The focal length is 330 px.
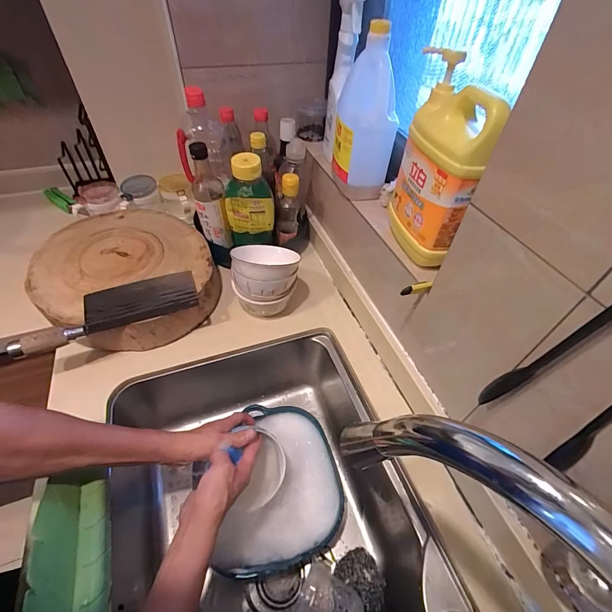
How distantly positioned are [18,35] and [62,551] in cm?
93.3

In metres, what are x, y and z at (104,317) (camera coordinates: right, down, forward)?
(-0.341, 0.020, 0.557)

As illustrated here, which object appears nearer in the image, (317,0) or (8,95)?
(317,0)

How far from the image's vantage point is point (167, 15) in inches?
23.75

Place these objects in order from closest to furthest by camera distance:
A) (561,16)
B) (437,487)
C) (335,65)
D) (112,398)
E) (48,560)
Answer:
(561,16)
(48,560)
(437,487)
(112,398)
(335,65)

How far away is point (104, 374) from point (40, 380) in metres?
0.215

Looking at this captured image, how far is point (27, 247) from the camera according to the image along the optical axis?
0.810 meters

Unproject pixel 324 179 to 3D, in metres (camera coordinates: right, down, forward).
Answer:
(0.040, -0.274, 0.711)

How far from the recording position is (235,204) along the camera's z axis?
0.630m

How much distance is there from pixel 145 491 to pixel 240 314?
0.382 m

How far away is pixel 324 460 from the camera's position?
2.022ft

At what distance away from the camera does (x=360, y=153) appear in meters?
0.589

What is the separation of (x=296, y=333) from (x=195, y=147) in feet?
1.278

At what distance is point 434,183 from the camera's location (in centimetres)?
41.7

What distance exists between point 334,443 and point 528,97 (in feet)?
2.191

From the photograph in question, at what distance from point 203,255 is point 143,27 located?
0.467m

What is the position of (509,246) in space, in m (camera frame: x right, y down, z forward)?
(0.206, -0.060, 0.331)

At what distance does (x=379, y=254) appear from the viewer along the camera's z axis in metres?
0.757

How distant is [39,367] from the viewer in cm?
70.2

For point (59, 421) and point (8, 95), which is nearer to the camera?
point (59, 421)

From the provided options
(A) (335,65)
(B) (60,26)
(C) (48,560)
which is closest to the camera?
(C) (48,560)

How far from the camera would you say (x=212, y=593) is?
0.557 m
